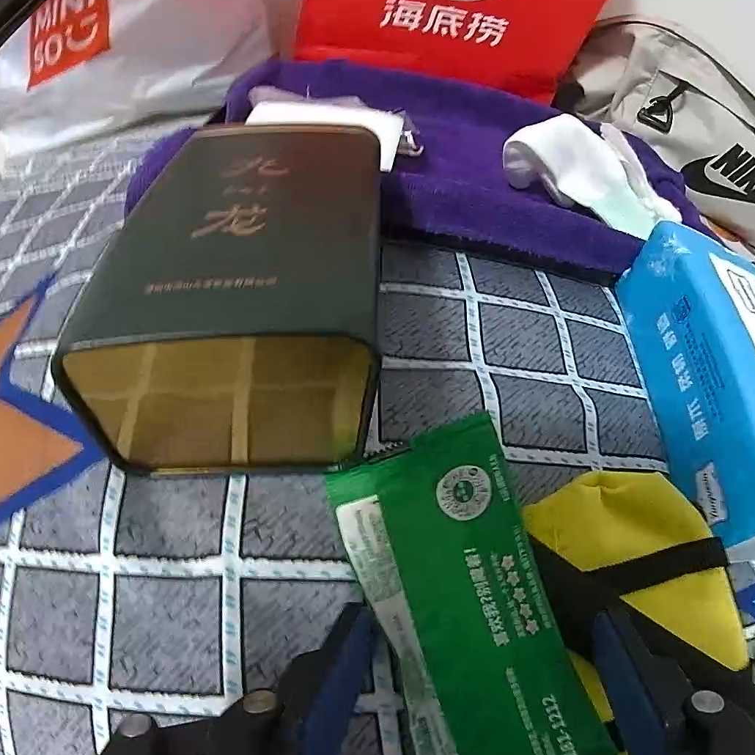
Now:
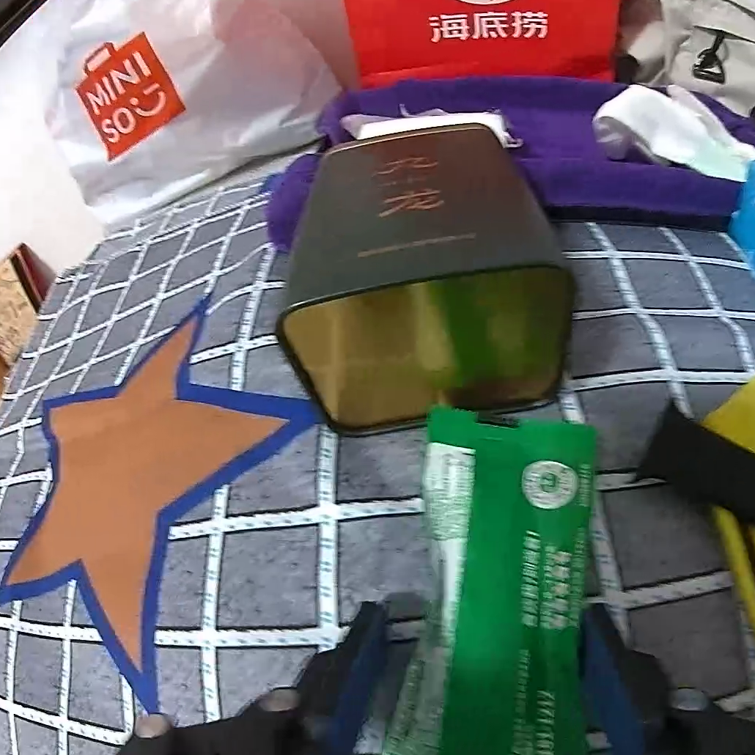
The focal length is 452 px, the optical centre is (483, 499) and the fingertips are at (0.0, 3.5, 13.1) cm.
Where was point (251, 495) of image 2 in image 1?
[43, 527]
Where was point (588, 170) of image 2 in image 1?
[475, 198]
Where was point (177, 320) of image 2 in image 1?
[20, 296]
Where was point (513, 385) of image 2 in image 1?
[308, 448]
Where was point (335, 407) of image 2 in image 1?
[127, 442]
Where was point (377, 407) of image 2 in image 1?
[168, 450]
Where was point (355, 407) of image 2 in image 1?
[145, 446]
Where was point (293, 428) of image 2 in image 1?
[87, 458]
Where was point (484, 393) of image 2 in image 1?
[277, 451]
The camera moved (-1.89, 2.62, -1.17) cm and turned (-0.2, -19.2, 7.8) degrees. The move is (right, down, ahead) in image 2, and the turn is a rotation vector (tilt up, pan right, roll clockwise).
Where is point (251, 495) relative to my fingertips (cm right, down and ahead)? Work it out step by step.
Same point in image 1: (43, 527)
Lens distortion: too large to triangulate
Estimated depth ~ 14.2 cm
Right of the camera ~ -8.0 cm
Down from the camera ~ -0.1 cm
Offset = (right, down, depth) - fingertips = (-8.0, -0.1, 14.2) - (0.0, 3.5, 13.1) = (-8.0, -3.6, 1.1) cm
Between the fingers? no
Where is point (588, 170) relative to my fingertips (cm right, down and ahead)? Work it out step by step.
Same point in image 1: (475, 198)
Lens distortion: too large to triangulate
Estimated depth ~ 17.2 cm
Right of the camera ~ 5.1 cm
Down from the camera ~ -16.0 cm
Offset = (right, down, depth) - fingertips = (5.1, -16.0, 17.2) - (0.0, 3.5, 13.1) = (5.1, -19.5, 4.1) cm
Between the fingers? no
